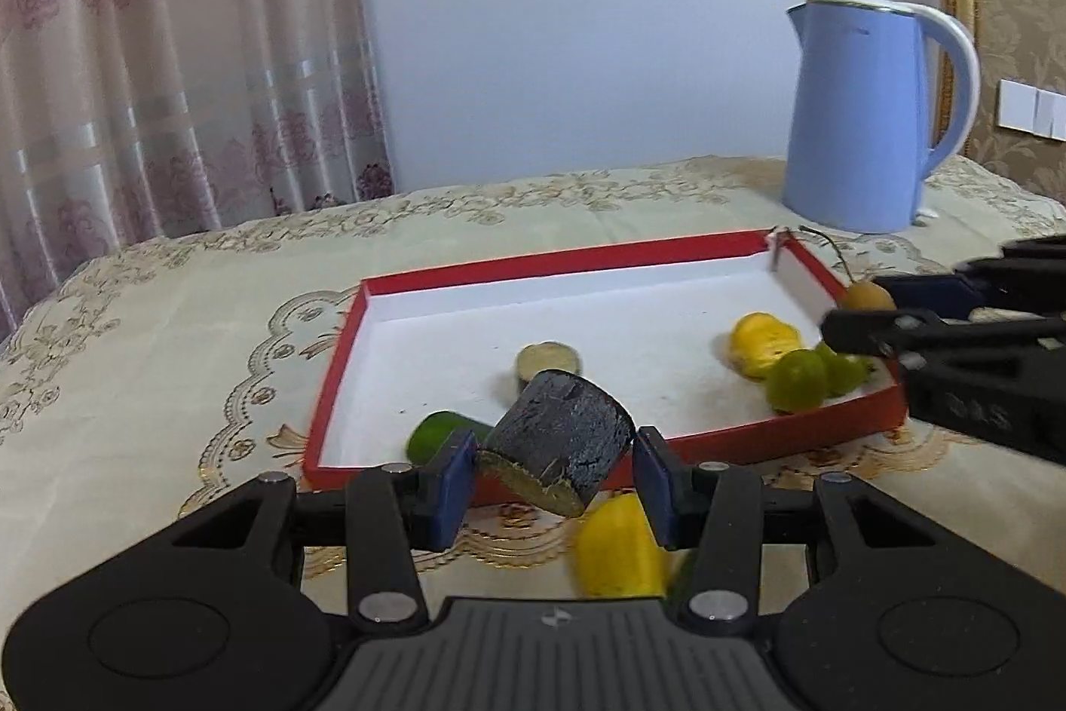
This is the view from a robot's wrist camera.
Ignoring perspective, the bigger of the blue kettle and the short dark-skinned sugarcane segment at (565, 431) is the blue kettle.
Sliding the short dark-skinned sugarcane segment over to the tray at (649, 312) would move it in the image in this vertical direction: up.
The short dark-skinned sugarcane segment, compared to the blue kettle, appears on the left side in the image.
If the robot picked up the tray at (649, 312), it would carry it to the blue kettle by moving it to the right in the frame.
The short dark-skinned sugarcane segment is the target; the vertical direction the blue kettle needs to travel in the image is down.
